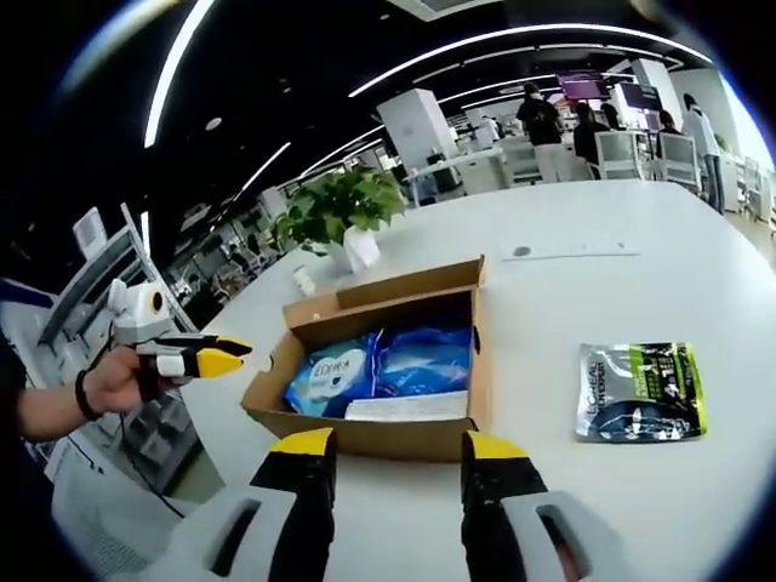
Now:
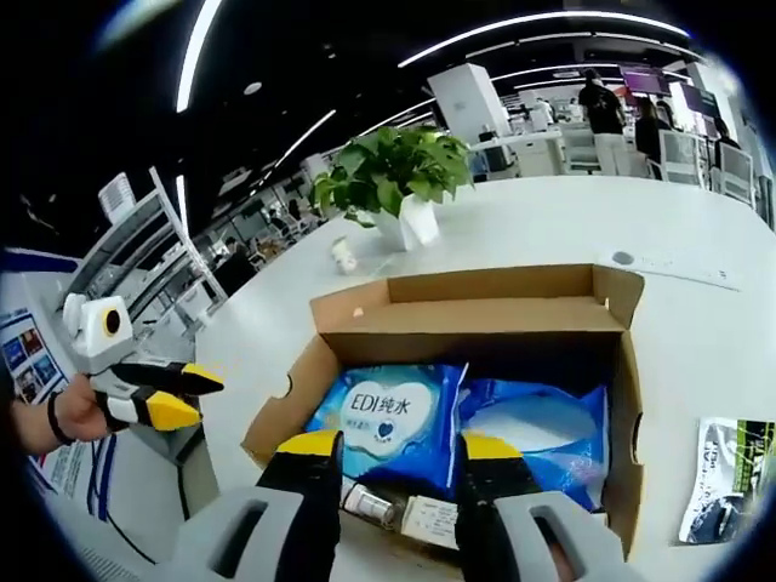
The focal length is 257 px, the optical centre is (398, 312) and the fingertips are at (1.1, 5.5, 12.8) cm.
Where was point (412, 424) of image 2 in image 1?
[352, 372]
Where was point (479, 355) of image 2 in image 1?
[390, 323]
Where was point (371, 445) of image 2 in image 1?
[328, 392]
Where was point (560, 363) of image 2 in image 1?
[440, 318]
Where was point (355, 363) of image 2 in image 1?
[315, 347]
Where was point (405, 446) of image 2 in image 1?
[349, 386]
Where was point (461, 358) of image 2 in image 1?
[379, 327]
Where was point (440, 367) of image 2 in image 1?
[367, 335]
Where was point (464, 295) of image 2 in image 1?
[392, 296]
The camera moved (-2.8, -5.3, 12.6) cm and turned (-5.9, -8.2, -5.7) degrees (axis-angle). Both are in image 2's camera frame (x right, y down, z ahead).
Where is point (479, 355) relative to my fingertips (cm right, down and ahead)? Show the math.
In image 1: (390, 323)
Lens distortion: small
With the camera's turn undone = (390, 323) rotated by (5.9, 8.2, 5.7) degrees = (427, 297)
Disparity in y = 297 - 355 = -58 px
Pixels from centre = 297 - 312 = -15 px
Depth = (focal length * move down - pixels from centre * move ahead) / disparity = (257 * (-5.3) - (-15) * 12.6) / (-58) = (-1362.1 - (-189)) / (-58) = -1173.1 / (-58) = 20.2 cm
Right of the camera ≈ 6.7 cm
Down from the camera ≈ 3.6 cm
Offset = (right, down, depth) - fingertips = (6.7, 3.6, 20.2) - (1.1, 5.5, 12.8) = (5.6, -1.9, 7.4) cm
Between the fingers? no
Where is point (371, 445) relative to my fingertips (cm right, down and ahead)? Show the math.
In image 1: (328, 392)
Lens distortion: too large to triangulate
Depth by eye ≈ 19.8 cm
Right of the camera ≈ -2.3 cm
Down from the camera ≈ 11.4 cm
Offset = (right, down, depth) - fingertips = (-2.3, 11.4, 19.8) - (1.1, 5.5, 12.8) = (-3.4, 5.9, 7.0) cm
Between the fingers? no
